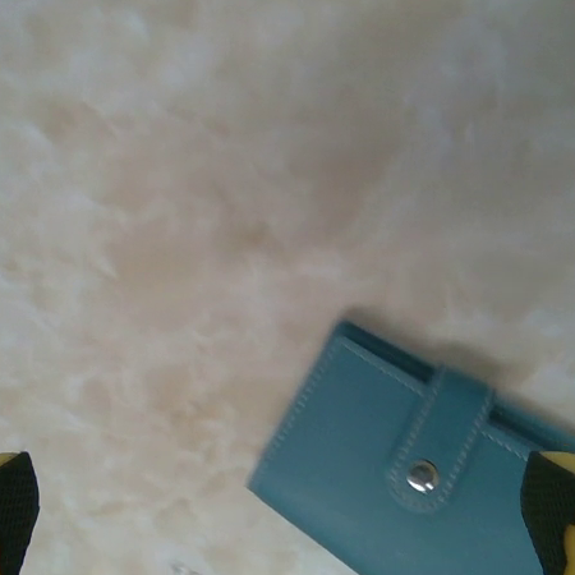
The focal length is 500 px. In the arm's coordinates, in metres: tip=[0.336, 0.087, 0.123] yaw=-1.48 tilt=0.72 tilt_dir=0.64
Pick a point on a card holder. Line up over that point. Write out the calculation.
Card holder: pixel (395, 458)
Spot straight below the gripper: (388, 421)
Offset right in the picture ≈ 0.003 m
Offset up in the picture ≈ -0.012 m
Picture right, in the arm's axes = (cos(yaw), sin(yaw)) = (cos(-1.48), sin(-1.48)) = (0.091, -0.996)
Picture up, in the arm's axes = (-sin(yaw), cos(yaw)) = (0.996, 0.091)
Move = offset right * picture right + offset up * picture up = 0.003 * (0.091, -0.996) + (-0.012) * (0.996, 0.091) = (-0.012, -0.004) m
Target = tip + move = (0.336, 0.087) + (-0.012, -0.004) = (0.324, 0.083) m
Length of the move = sqrt((-0.012)^2 + (-0.004)^2) = 0.013 m
Lined up to begin with (within 0.02 m)? 0.013 < 0.02, so yes
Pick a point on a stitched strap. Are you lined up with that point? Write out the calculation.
Stitched strap: pixel (458, 404)
Spot straight below the gripper: (388, 421)
Offset right in the picture ≈ 0.024 m
Offset up in the picture ≈ 0.007 m
Picture right, in the arm's axes = (cos(yaw), sin(yaw)) = (cos(-1.48), sin(-1.48)) = (0.091, -0.996)
Picture up, in the arm's axes = (-sin(yaw), cos(yaw)) = (0.996, 0.091)
Move = offset right * picture right + offset up * picture up = 0.024 * (0.091, -0.996) + 0.007 * (0.996, 0.091) = (0.009, -0.023) m
Target = tip + move = (0.336, 0.087) + (0.009, -0.023) = (0.345, 0.064) m
Length of the move = sqrt(0.009^2 + (-0.023)^2) = 0.025 m
Lined up (within 0.02 m)? 0.025 >= 0.02, so no
